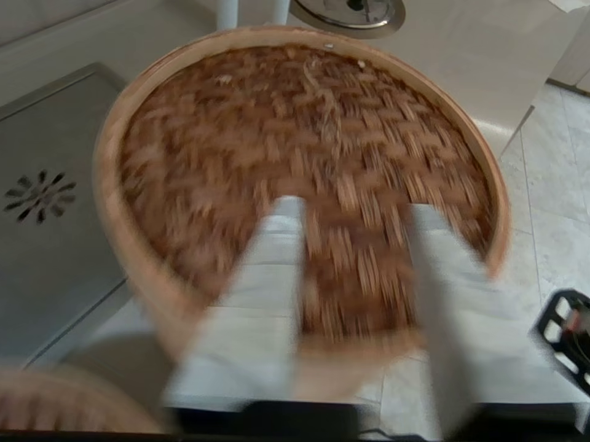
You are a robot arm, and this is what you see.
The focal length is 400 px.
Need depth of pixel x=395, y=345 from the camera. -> 8.3 in
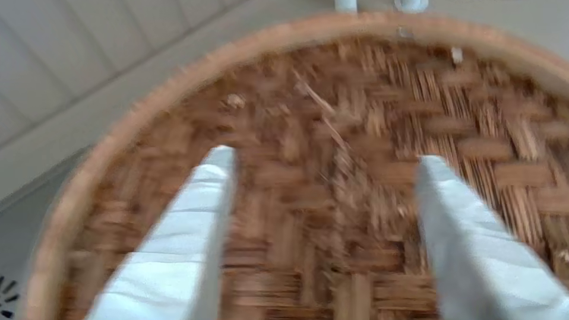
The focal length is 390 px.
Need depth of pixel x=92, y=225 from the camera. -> 7.6 in
